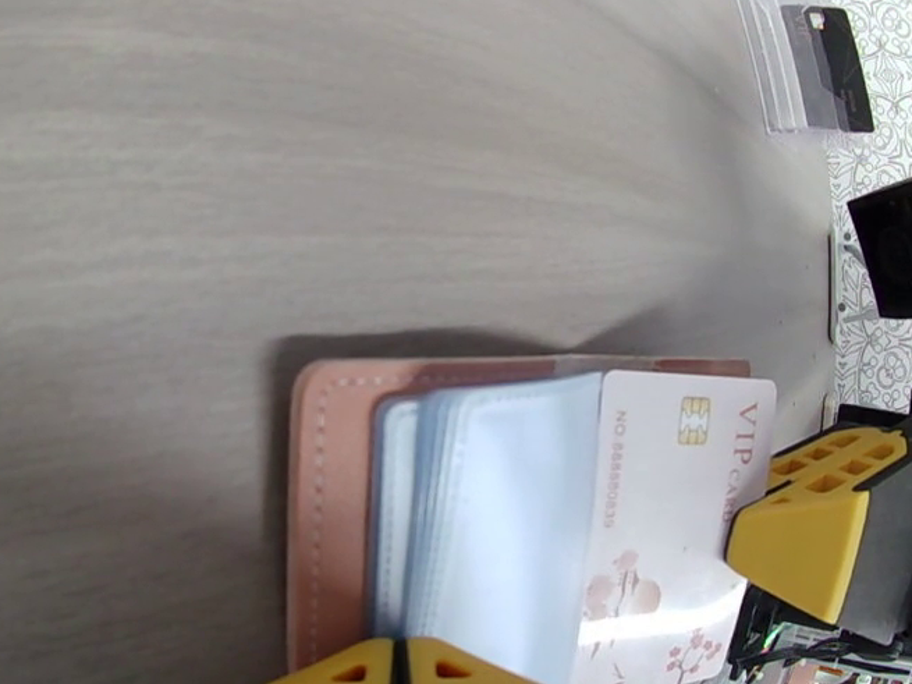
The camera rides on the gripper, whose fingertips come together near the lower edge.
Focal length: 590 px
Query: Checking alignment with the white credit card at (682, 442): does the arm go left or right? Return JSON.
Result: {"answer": "right"}
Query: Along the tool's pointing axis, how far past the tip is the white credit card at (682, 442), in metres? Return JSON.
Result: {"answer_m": 0.041}
